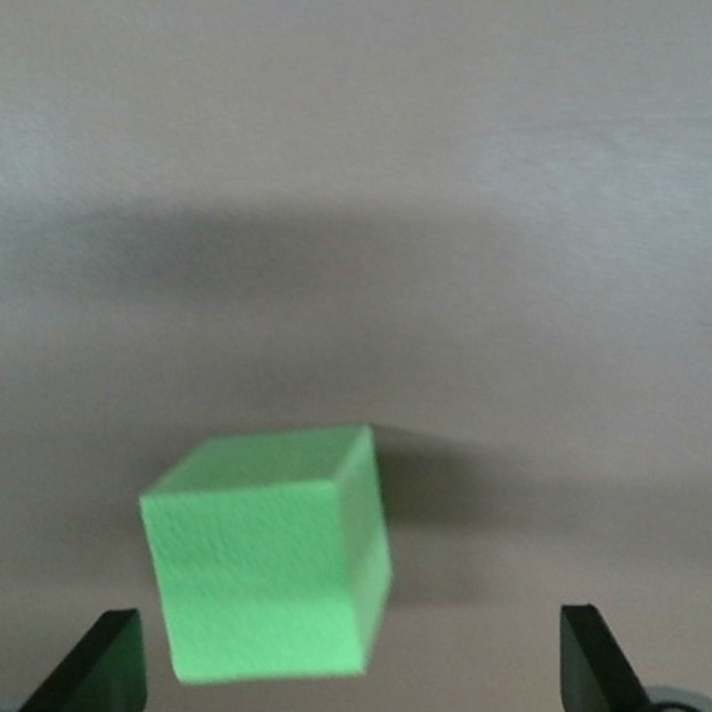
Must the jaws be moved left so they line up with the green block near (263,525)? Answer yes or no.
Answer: Yes.
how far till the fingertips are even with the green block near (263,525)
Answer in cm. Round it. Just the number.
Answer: 4
